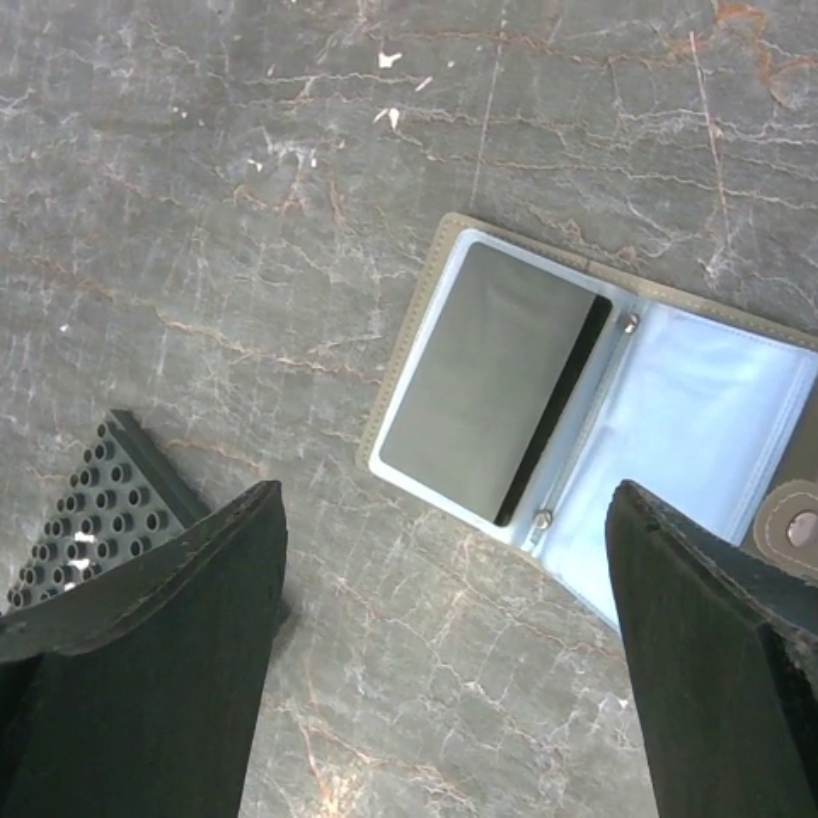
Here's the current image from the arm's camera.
Only counting the approach direction, the dark card @ (493, 379) is forward of the fingertip plane by 9 cm.
The side of the gripper that the dark card @ (493, 379) is on is the right.
